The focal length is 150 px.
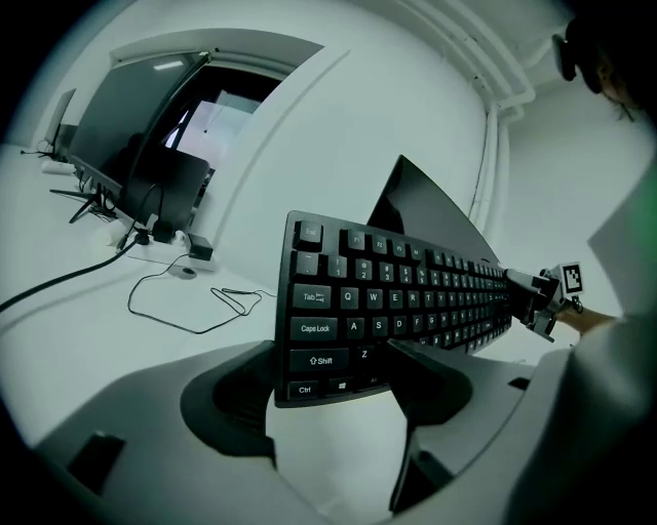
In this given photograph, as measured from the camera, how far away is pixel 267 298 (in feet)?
1.225

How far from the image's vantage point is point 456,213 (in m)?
0.372

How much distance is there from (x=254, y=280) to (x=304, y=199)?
0.314 m

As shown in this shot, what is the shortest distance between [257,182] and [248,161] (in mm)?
75

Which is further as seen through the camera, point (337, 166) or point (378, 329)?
point (337, 166)

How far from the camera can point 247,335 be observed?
0.223 meters

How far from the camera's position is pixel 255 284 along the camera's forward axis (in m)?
0.414

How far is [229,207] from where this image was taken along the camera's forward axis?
1.419 ft

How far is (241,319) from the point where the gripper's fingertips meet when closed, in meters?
0.228

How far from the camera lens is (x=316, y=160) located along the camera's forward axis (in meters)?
0.471

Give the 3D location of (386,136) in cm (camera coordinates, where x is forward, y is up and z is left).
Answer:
(50.8, 51.6, -22.5)

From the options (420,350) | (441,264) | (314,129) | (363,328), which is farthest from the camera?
(314,129)

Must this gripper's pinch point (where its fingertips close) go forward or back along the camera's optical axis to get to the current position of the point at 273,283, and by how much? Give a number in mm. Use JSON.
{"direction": "forward", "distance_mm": 380}

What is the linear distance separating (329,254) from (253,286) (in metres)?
0.374

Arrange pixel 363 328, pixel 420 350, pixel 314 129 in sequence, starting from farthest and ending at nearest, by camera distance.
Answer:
1. pixel 314 129
2. pixel 363 328
3. pixel 420 350

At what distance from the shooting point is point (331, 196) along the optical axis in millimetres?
502

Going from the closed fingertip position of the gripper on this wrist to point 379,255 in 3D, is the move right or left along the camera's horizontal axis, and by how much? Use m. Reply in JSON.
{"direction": "right", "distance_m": 0.026}

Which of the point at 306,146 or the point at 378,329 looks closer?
the point at 378,329

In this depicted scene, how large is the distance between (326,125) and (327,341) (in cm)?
65.9

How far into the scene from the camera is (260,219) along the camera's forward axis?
0.464 metres

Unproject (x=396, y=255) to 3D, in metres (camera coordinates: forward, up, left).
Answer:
(0.106, 0.005, -0.047)

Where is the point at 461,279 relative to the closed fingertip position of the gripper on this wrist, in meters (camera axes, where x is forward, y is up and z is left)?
(0.010, 0.038, -0.114)

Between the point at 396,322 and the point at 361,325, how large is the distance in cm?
2.7

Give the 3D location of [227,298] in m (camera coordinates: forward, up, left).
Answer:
(0.283, -0.074, 0.215)

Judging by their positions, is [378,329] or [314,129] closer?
[378,329]

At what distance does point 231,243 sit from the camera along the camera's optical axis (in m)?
0.453

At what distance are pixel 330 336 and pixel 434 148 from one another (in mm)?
925
